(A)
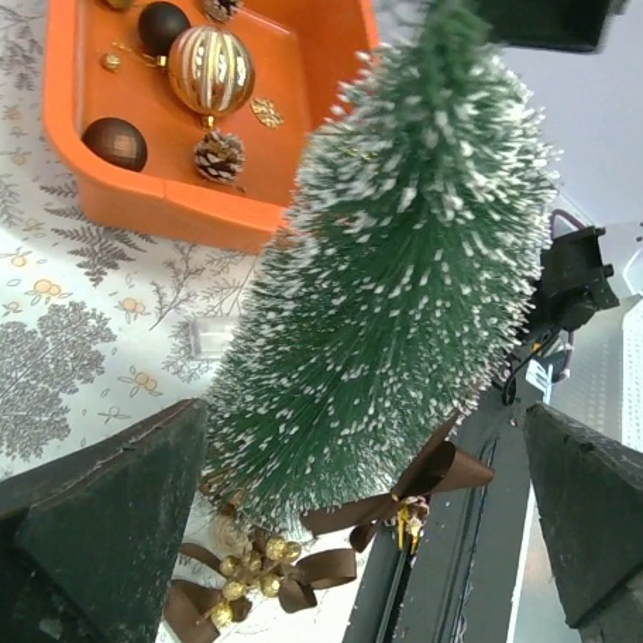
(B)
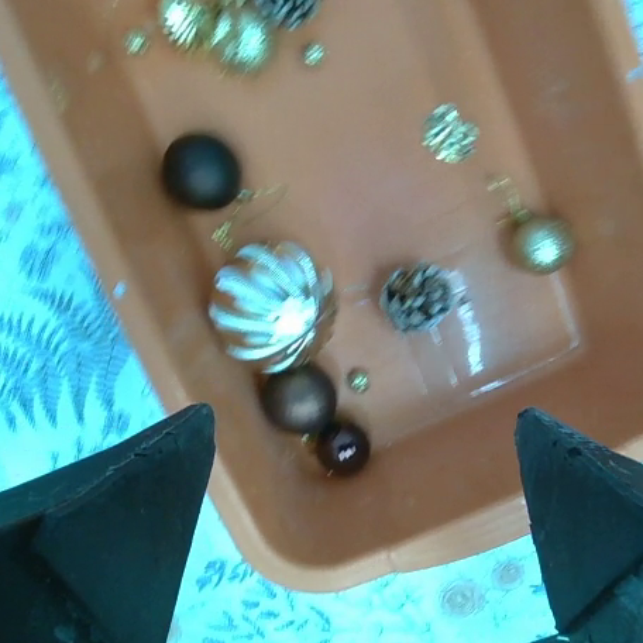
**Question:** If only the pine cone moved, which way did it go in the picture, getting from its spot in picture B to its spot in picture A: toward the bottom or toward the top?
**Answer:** toward the top

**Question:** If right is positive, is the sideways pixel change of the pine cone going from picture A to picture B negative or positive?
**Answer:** positive

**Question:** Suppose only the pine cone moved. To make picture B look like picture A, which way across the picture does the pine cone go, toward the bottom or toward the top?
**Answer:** toward the top

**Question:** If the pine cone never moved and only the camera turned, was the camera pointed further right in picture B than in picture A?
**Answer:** no

